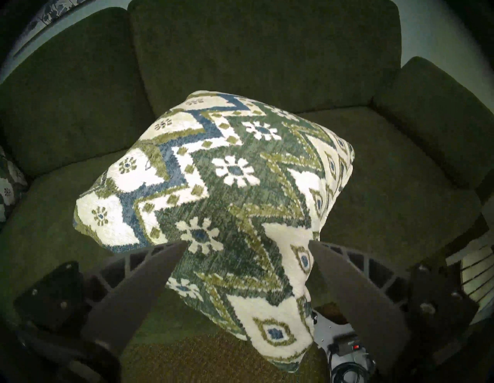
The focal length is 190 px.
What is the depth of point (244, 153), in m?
0.24
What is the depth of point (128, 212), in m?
0.23
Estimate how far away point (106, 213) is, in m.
0.24
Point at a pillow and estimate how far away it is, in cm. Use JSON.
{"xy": [227, 200], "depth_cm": 20.8}
